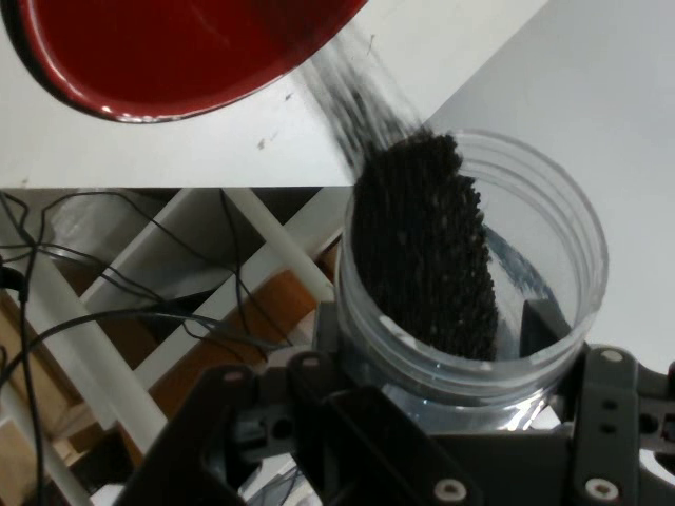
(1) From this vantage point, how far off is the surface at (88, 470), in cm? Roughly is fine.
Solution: about 161 centimeters
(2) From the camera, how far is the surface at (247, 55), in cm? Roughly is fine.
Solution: about 24 centimeters
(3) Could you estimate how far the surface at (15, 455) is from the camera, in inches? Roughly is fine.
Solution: about 68 inches
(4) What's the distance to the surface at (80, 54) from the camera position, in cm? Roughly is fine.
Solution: about 18 centimeters
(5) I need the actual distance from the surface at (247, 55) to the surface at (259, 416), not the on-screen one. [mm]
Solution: about 152 millimeters
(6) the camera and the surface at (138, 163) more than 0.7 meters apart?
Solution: no
